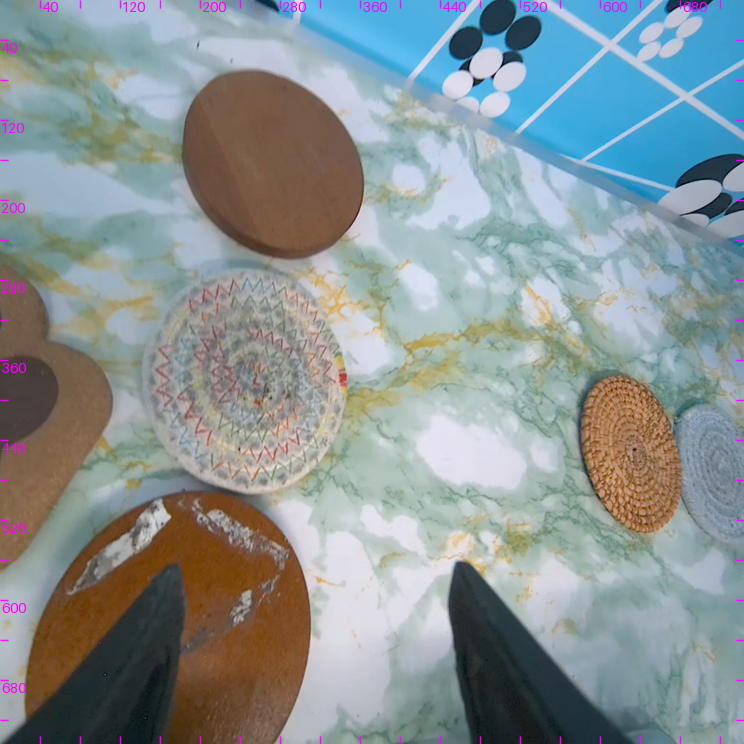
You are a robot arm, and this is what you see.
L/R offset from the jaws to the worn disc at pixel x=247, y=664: 2.8 cm to the left
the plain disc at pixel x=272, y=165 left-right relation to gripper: Left
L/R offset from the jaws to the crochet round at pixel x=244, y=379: 3.3 cm to the left
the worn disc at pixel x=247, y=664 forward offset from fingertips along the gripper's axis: 4.0 cm
